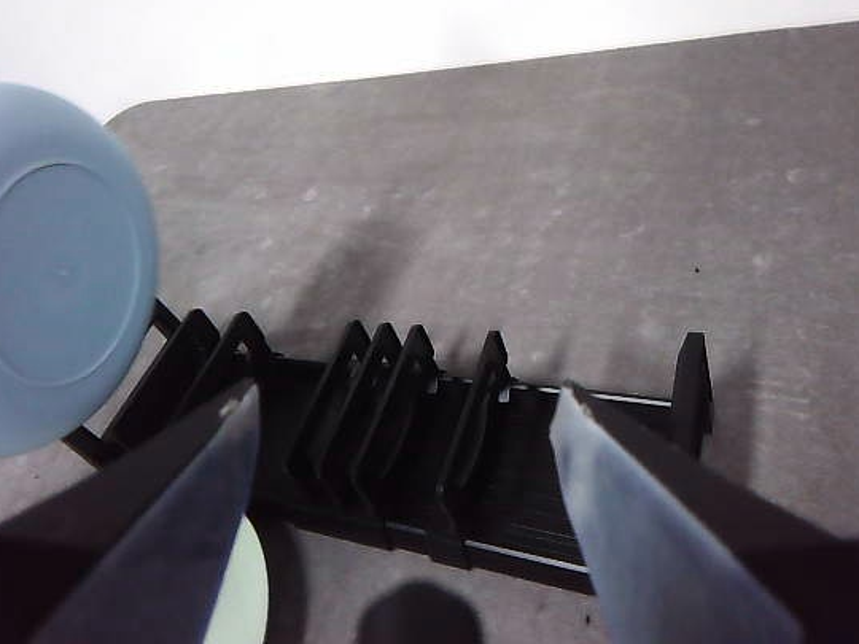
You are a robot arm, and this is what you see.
Locate a plate rack with one point. Answer: <412, 455>
